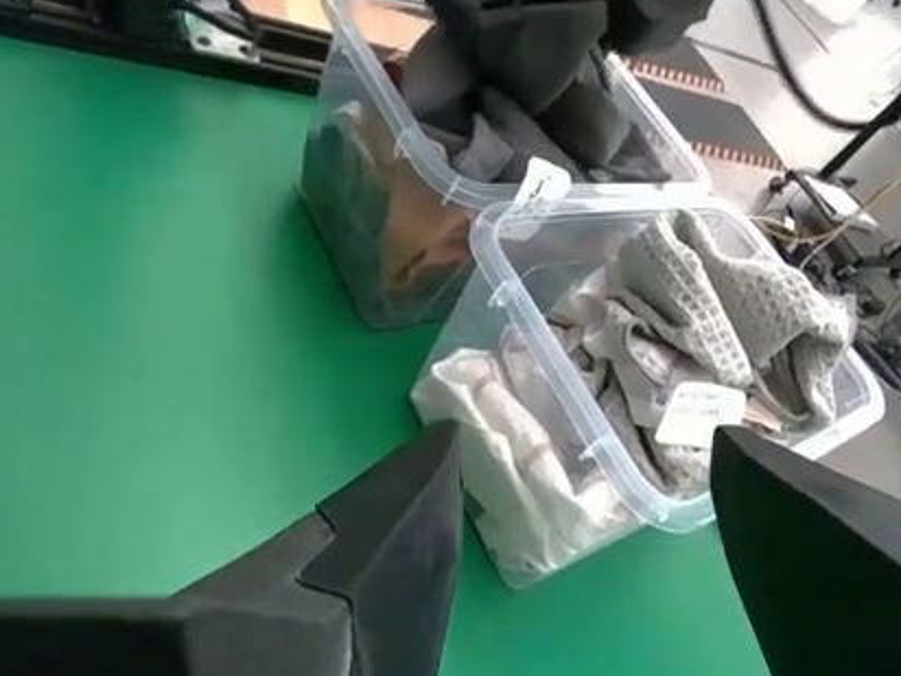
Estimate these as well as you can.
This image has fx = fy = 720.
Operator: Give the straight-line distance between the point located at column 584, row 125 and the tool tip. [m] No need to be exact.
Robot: 0.29 m.
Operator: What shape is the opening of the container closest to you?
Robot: It is a rectangle with rounded corners.
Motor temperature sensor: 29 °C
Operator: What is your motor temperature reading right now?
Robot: 29 °C
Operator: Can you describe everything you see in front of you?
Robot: Two clear plastic bins filled with fabric items sit on a green surface, with the dark jaws of my gripper in the foreground. The nearer bin holds pale and grey cloths, including a textured one, and the farther bin has dark grey fabric at the top. Cables and some equipment are visible in the background.
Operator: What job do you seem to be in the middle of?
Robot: Probably sorting or picking up cloths
